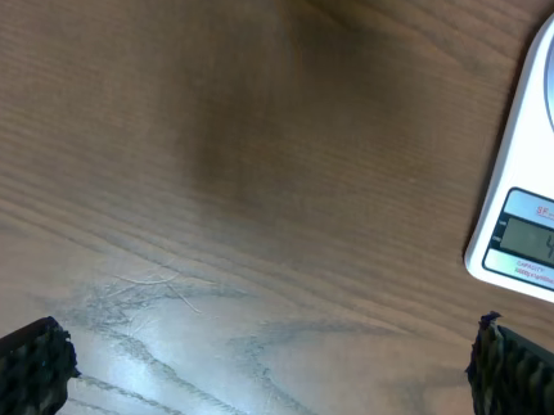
The point at (143,238) lies at roughly 254 mm from the camera.
Going straight from the point at (97,40) to the point at (490,144) covers 262 mm.
The distance of the point at (1,102) from the point at (196,244) is about 143 mm.
The point at (490,144) appears at a camera distance of 281 mm.
The distance between the lens and the point at (368,55) is 271 mm.
A straight line from the point at (368,55) to the point at (212,206) would be 140 mm long.
The depth at the point at (212,206) is 259 mm.
